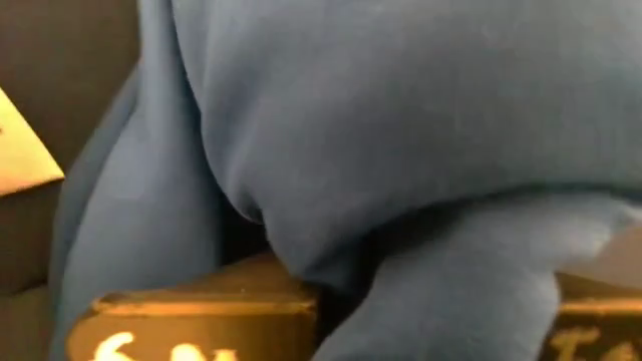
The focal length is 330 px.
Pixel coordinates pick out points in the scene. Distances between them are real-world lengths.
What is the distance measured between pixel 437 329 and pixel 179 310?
0.119 feet

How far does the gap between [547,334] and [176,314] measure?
0.051m

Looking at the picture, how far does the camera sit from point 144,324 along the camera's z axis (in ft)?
0.138

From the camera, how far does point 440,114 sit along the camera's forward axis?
56mm

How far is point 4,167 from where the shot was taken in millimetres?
140

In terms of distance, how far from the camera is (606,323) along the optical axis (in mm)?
44

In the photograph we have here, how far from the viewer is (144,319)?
0.042 m

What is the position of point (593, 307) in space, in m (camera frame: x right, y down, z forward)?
(0.037, 0.017, 0.044)

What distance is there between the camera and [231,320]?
0.139 feet

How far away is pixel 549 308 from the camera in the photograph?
4.5 cm

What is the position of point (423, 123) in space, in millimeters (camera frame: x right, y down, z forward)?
(18, -10, 57)

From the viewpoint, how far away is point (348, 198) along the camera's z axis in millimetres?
63

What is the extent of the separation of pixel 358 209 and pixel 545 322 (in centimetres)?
3.3

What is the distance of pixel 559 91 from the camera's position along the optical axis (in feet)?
0.173

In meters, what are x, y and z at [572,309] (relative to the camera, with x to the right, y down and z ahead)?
(0.034, 0.017, 0.044)

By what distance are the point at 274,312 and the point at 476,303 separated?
0.097 feet
